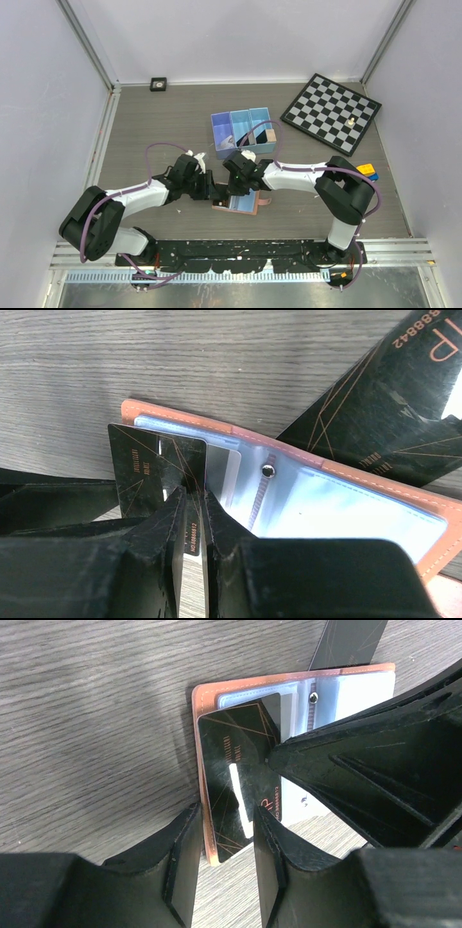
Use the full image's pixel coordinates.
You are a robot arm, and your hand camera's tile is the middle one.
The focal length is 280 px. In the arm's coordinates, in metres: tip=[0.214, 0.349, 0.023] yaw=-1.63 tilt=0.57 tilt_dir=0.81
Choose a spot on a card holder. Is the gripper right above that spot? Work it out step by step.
Card holder: pixel (341, 506)
Spot straight below the gripper: (193, 495)
Offset right in the image ≈ 0.069 m
Offset up in the image ≈ 0.017 m (as if seen from straight overhead; perspective puts the point's pixel below the landing spot)
Image right, in the arm's axes = (cos(yaw), sin(yaw)) = (cos(-1.63), sin(-1.63)) = (-0.059, -0.998)
Image up, in the arm's axes = (-sin(yaw), cos(yaw)) = (0.998, -0.059)
Move = offset right × image right + offset up × image up = 0.069 × (-0.059, -0.998) + 0.017 × (0.998, -0.059) = (0.013, -0.070) m
Target = tip + move = (0.214, 0.349) + (0.013, -0.070) = (0.227, 0.279) m
Distance to move = √(0.013² + (-0.070)²) = 0.071 m
Lined up (within 0.02 m)? 0.071 ≥ 0.02, so no
